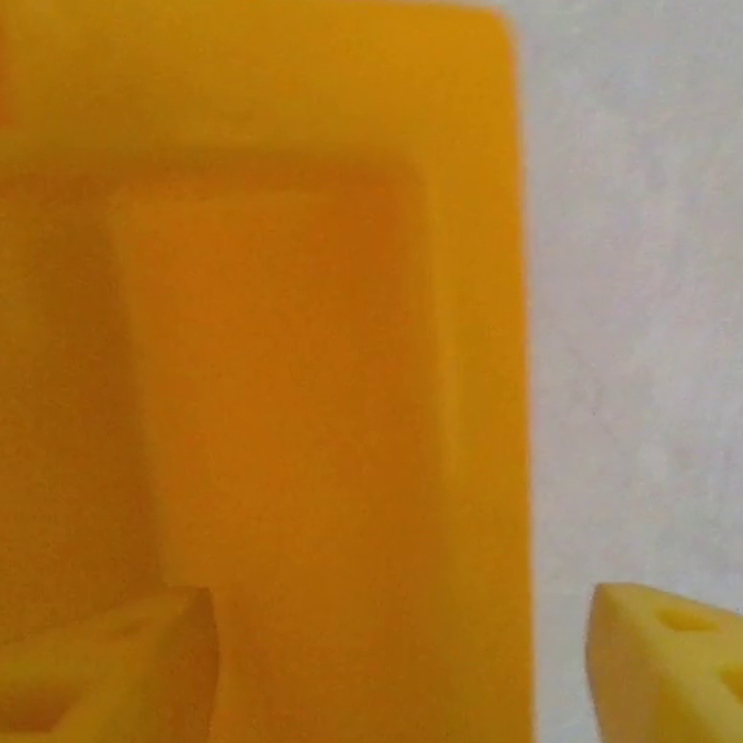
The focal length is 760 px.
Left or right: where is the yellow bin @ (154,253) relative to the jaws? Left
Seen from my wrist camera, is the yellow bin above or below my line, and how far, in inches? Up 1.4 in
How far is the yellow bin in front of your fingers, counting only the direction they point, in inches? 1.5 in
